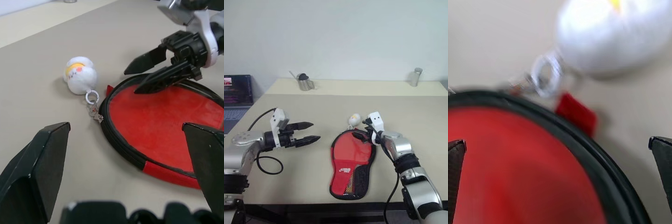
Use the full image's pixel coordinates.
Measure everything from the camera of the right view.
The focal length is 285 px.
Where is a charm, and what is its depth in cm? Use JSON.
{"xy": [616, 16], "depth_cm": 13.7}
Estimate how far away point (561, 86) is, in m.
0.170
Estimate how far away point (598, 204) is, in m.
0.105
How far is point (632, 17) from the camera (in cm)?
13.6
